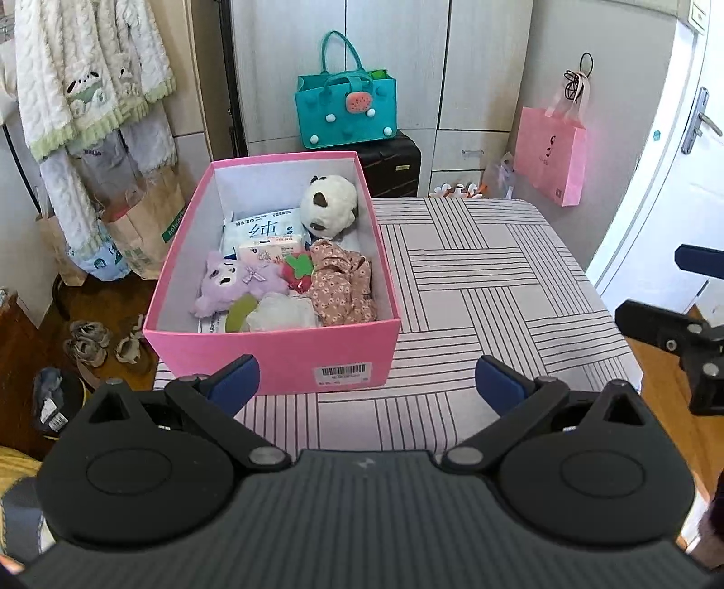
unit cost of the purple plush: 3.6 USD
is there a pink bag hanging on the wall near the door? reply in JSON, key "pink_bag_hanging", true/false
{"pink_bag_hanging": true}
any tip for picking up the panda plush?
Grip it gently around the head, since it's soft and will squash under pressure.
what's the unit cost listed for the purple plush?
The purple plush is listed at 3.6 USD per unit.
I want to know how far the point at (335, 233) is from the camera. Reply in plain English.
About 43.5 cm.
In terms of distance to the camera, which is greater: the point at (498, 141) or the tissue pack at (265, 229)? Reply in plain English.
The point at (498, 141), by depth.
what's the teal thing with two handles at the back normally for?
carrying personal items
What distance is the point at (506, 448) from the camera at? Reply in plain English.
Around 6.0 cm.
Can you measure the point at (498, 141) to the tissue pack at (265, 229)? Reply in plain English.
Roughly 117.3 cm in a straight line.
